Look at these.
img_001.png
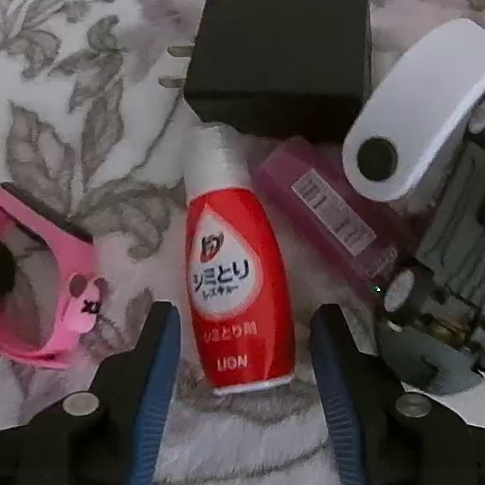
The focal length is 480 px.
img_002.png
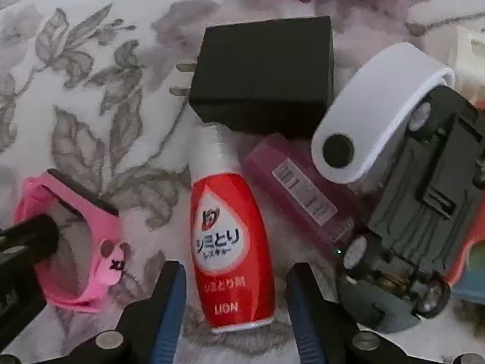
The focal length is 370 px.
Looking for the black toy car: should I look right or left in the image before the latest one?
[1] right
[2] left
1
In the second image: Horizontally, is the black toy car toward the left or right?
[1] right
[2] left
1
